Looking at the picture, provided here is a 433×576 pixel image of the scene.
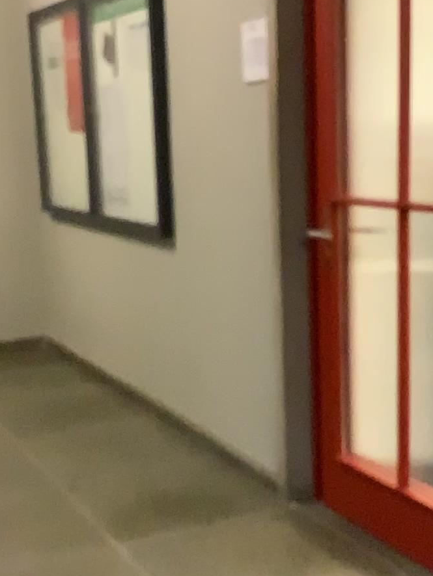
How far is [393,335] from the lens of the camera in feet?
10.1

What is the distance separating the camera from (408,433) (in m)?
4.03

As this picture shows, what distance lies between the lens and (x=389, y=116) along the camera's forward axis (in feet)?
10.1

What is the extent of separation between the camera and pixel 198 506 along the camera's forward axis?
12.5 feet

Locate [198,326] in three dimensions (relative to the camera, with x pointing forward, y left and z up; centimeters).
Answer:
(444, 8, -16)

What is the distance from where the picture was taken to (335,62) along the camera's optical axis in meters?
3.43

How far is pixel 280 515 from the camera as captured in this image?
3691 millimetres

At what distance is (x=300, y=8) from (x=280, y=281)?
3.06 ft

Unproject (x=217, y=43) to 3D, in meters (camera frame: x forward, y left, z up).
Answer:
(4.05, -0.01, 0.93)

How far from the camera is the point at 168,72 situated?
181 inches

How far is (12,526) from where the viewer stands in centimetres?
367

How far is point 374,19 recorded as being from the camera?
10.3 ft

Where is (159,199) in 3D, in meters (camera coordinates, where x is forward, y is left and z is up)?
(4.77, 0.26, 0.40)
